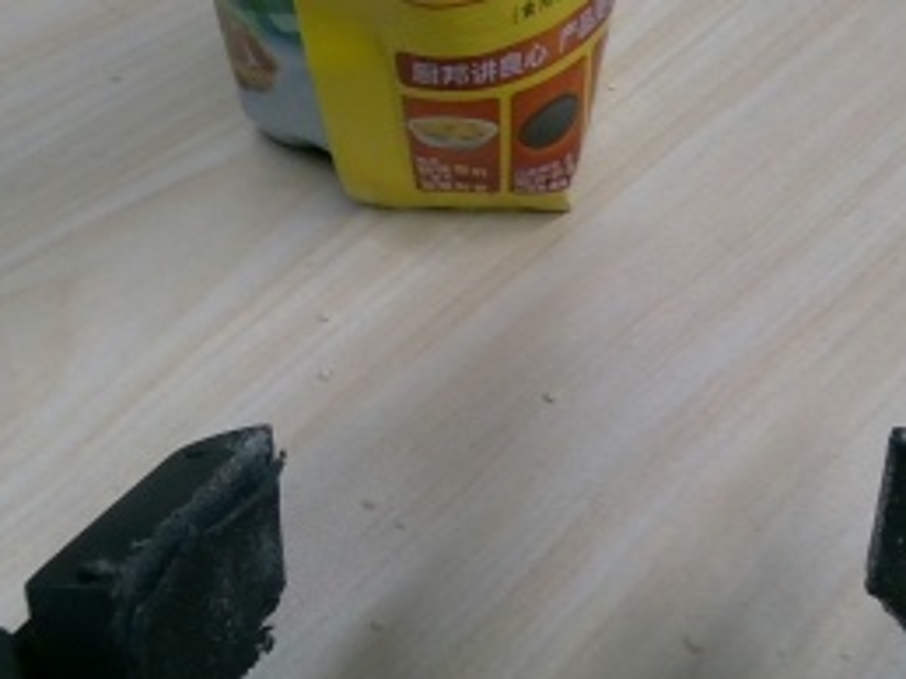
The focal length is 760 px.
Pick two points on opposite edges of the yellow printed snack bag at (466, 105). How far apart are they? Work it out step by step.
True size ≈ 6.8 cm
Opposite edges: (246, 105), (589, 105)
Size in pixels = 589 - 246 = 343 px
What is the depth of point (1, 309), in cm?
15.0
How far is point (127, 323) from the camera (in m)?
0.149
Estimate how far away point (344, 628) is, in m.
0.122
